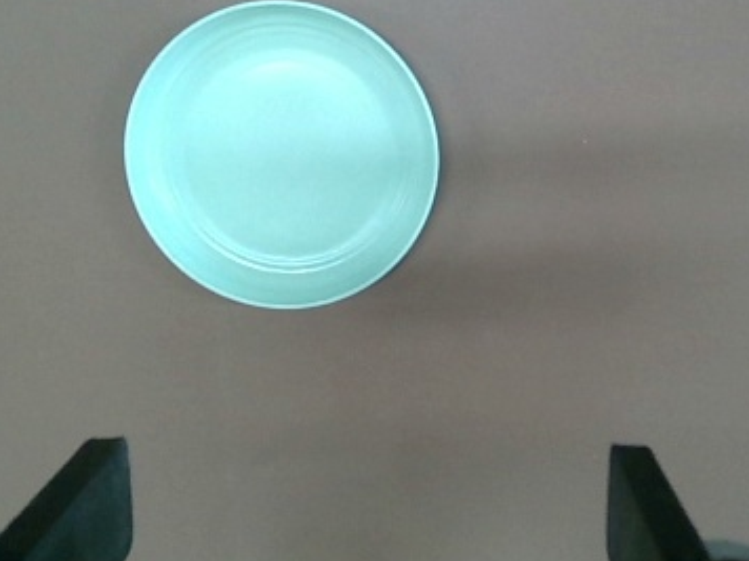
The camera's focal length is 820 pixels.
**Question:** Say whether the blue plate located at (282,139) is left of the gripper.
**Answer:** Yes

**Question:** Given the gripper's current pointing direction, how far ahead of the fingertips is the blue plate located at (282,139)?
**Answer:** About 14.8 in

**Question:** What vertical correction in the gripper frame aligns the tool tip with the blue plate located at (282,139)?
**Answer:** 1.3 in up

